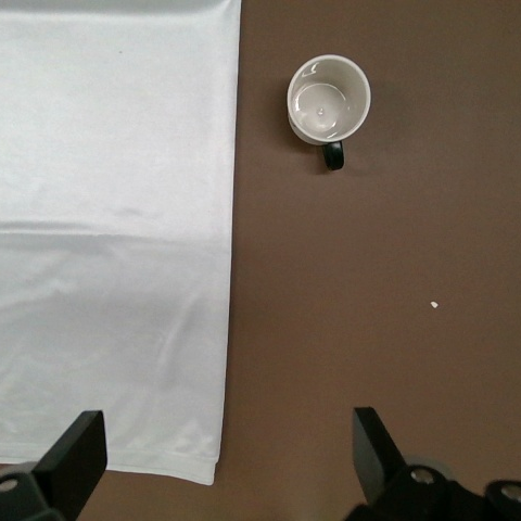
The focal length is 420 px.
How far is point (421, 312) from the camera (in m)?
0.600
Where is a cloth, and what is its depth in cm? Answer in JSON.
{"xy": [73, 124], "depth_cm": 57.5}
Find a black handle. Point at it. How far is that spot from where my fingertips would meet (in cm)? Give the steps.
Where the fingertips would meet: pixel (229, 415), depth ~ 16.4 cm
Black handle: pixel (333, 152), depth ~ 51.8 cm
Ahead = object depth - fingertip depth = 51.8 - 16.4 = 35.4 cm
Right of the fingertips ~ 10.5 cm
Down from the fingertips ~ -19.5 cm
Distance = sqrt(ahead**2 + right**2 + down**2) = sqrt(35.4**2 + 10.5**2 + (-19.5)**2) = 41.8 cm
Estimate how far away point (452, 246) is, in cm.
58.2
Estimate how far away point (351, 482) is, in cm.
65.1
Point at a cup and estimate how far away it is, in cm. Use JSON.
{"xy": [328, 97], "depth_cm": 55.5}
